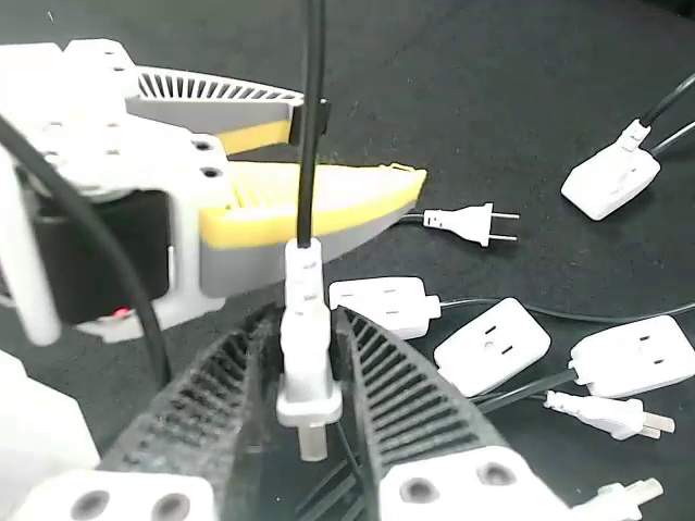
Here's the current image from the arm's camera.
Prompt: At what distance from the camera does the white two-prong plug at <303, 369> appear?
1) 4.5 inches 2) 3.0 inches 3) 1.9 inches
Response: 1)

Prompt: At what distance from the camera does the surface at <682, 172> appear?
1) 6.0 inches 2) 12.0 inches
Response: 2)

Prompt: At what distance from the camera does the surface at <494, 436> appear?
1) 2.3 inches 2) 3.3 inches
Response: 2)

